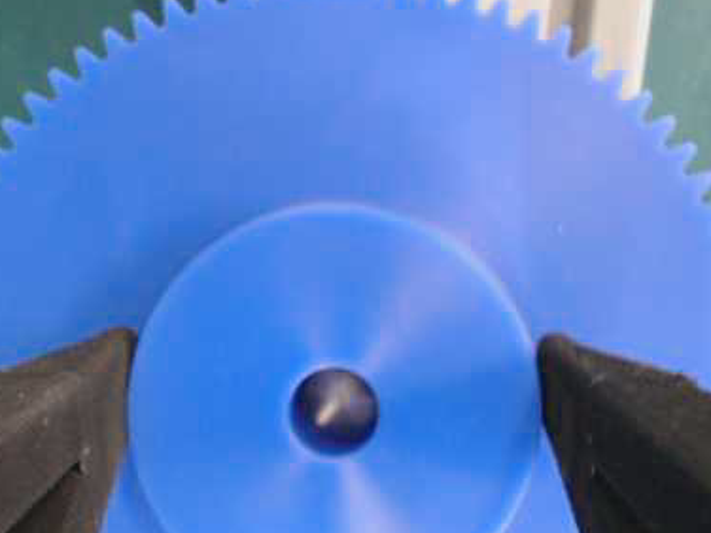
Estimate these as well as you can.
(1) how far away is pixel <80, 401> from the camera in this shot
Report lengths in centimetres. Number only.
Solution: 13.8
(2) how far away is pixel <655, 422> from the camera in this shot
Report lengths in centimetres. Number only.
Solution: 11.9
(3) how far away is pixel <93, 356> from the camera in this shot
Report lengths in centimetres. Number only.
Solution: 14.4
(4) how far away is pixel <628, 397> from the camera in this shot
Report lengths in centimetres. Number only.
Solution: 12.7
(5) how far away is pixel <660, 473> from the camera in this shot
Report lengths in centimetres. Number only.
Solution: 11.3
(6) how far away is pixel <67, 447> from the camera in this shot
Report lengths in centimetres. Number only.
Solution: 13.5
